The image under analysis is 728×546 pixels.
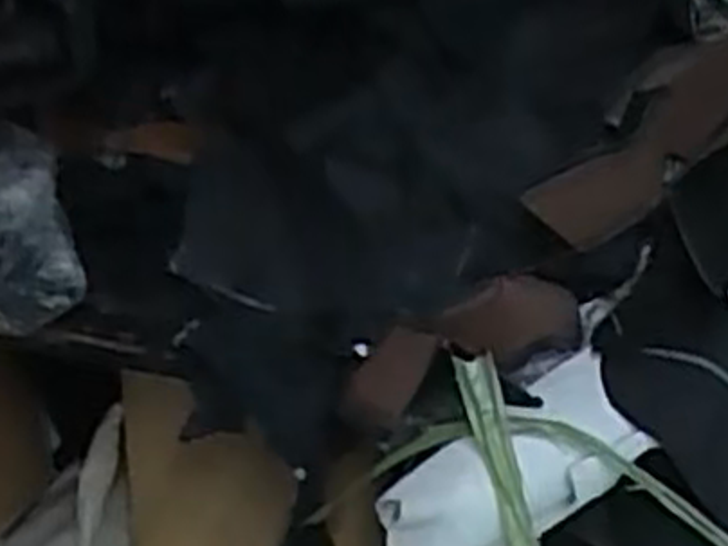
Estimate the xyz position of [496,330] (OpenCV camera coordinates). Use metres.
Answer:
(0.071, 0.031, 0.687)

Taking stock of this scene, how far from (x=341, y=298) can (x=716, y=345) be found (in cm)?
23.8

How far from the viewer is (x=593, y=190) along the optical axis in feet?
2.15

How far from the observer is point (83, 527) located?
1.09 metres

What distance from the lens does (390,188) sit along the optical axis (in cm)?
73.1

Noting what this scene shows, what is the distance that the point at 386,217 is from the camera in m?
0.75

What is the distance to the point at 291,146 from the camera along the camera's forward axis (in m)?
0.74

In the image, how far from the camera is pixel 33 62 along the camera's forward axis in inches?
29.25

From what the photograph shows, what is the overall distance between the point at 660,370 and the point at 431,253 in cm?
15.5

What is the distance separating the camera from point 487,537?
2.026ft

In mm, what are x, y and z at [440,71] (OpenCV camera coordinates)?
(47, -122, 779)

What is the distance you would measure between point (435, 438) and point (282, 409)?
0.321 feet

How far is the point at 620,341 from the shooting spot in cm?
67.6

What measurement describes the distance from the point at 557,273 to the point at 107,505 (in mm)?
541

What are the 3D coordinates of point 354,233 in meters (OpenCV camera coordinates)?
(-0.005, -0.023, 0.764)

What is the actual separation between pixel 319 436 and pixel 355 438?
0.02m

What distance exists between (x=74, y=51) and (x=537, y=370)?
31.0 cm

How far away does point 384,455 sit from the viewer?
2.232 feet
